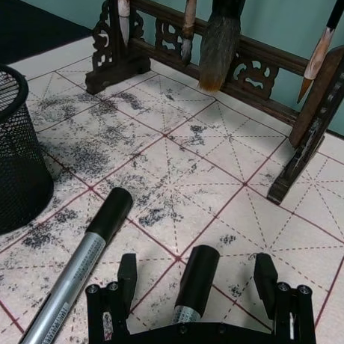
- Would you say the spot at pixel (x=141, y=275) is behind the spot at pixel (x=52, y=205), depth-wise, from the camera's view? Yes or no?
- No
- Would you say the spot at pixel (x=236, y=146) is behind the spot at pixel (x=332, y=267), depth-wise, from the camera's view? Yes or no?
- Yes
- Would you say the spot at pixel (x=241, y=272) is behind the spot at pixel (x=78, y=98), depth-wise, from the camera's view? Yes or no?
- No
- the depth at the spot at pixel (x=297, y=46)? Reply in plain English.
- The spot at pixel (x=297, y=46) has a depth from the camera of 32.9 centimeters.
